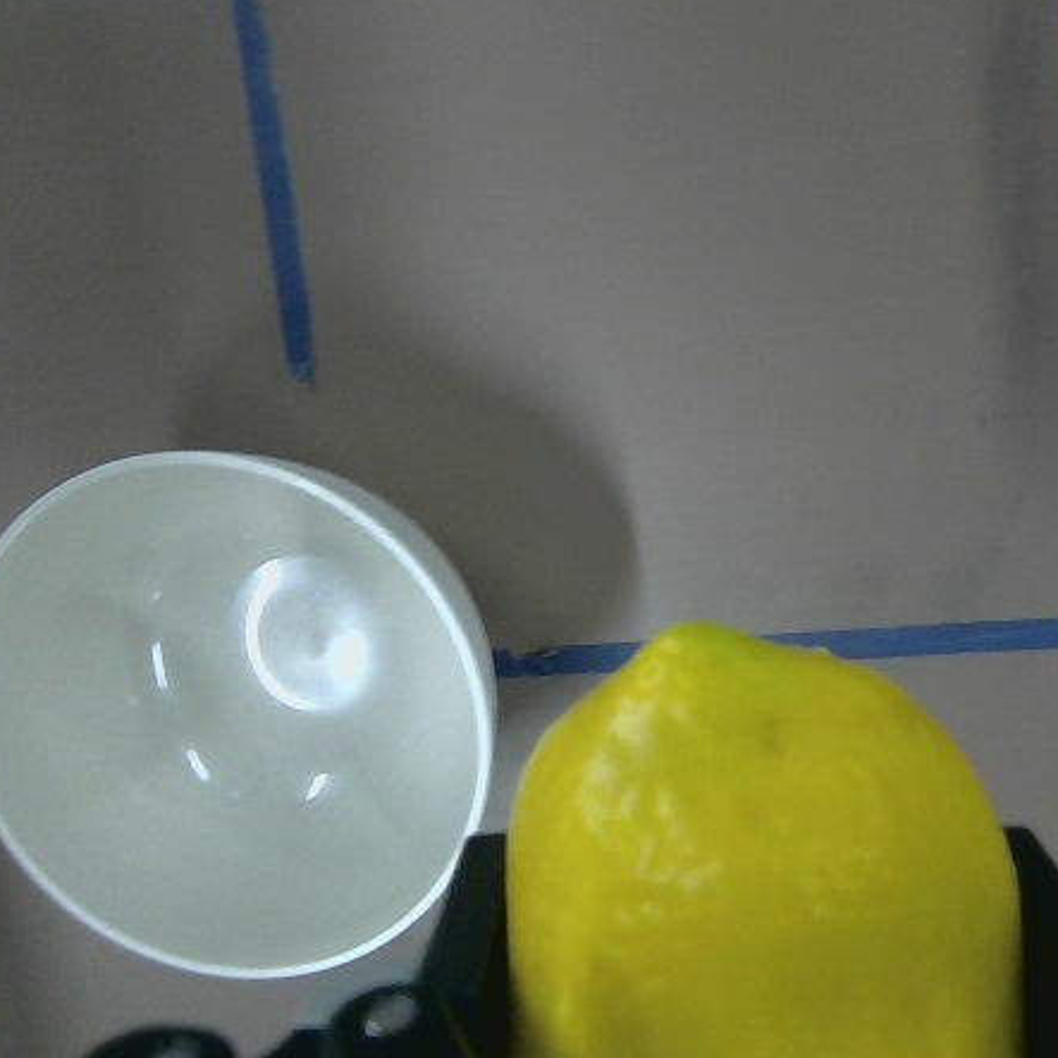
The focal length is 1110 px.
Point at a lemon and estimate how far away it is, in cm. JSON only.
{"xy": [758, 853], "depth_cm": 12.0}
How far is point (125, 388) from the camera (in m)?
0.358
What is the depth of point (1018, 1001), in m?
0.135
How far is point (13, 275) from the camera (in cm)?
35.4
